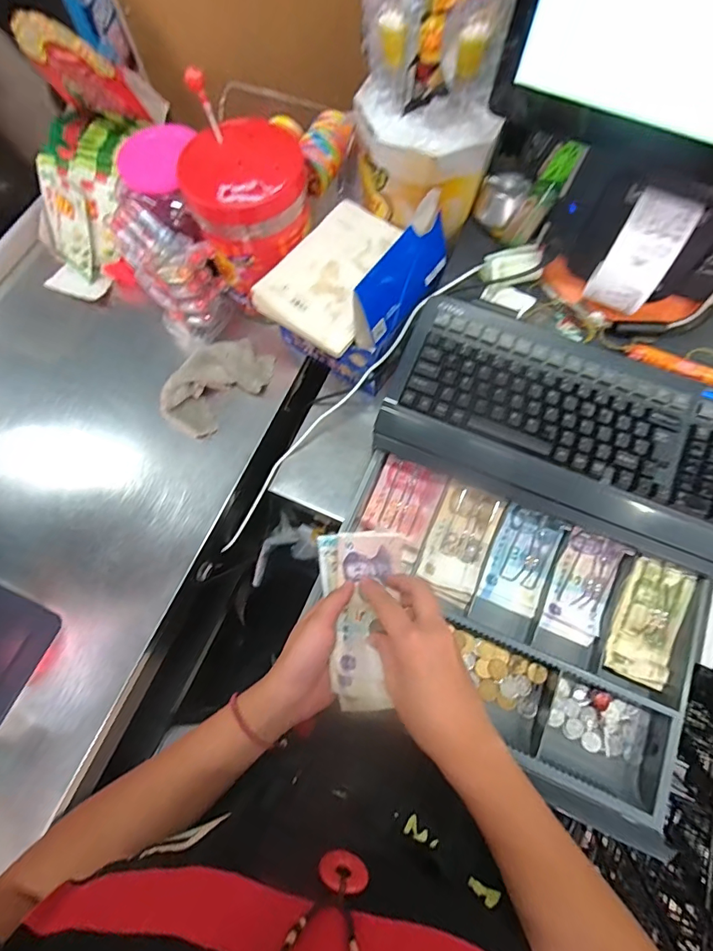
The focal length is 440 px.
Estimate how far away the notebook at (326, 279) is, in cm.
56.6
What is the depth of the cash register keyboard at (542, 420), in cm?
49.4
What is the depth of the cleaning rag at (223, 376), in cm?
63.0
